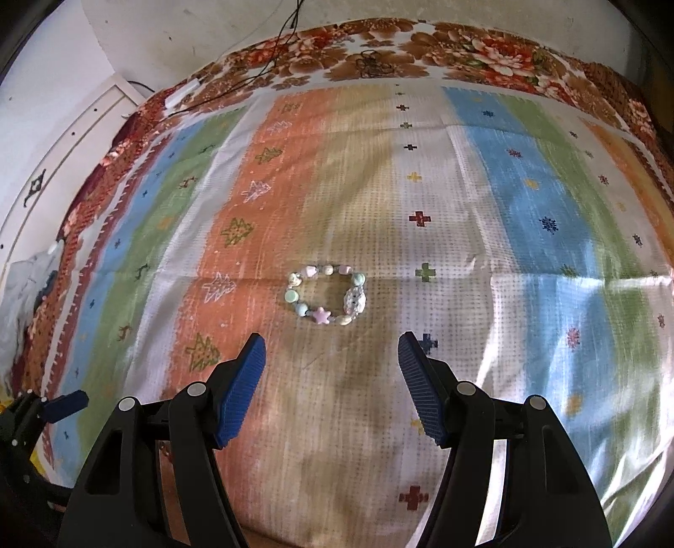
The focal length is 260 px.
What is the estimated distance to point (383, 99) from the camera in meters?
0.348

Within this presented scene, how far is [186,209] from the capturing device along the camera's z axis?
0.310 m

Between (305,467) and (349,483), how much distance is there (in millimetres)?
34

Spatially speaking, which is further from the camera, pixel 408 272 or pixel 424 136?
pixel 424 136

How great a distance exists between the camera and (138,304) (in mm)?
249

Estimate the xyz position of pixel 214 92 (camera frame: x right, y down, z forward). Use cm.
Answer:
(-34.8, -52.7, 54.2)

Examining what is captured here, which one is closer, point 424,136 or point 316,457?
point 316,457

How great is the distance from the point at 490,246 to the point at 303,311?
0.169m

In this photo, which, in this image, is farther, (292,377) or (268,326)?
(268,326)

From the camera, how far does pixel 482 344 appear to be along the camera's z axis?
163mm

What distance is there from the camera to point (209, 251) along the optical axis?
26.4cm

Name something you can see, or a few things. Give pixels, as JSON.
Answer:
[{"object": "pastel bracelet", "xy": [325, 295]}]

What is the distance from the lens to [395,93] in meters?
0.356

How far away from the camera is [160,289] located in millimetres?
252

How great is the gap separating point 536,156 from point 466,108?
141 millimetres

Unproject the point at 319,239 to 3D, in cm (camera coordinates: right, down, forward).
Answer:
(-1.5, -3.4, 23.6)

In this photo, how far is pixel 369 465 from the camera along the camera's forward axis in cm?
14.3

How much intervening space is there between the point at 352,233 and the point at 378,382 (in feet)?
0.423
